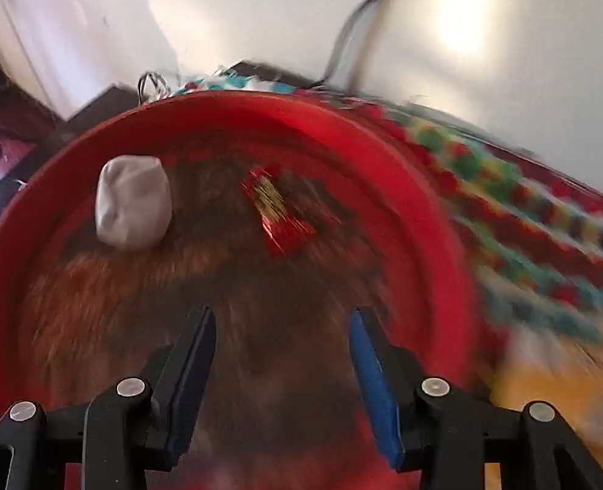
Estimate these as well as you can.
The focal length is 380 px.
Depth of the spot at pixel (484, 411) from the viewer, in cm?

7.2 cm

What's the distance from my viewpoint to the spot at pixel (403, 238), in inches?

9.7 in

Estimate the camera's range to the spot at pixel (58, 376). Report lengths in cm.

19.7 cm

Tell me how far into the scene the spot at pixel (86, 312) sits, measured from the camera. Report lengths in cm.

22.2 cm

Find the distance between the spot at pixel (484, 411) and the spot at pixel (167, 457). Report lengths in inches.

2.7 in

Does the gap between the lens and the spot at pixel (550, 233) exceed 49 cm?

no

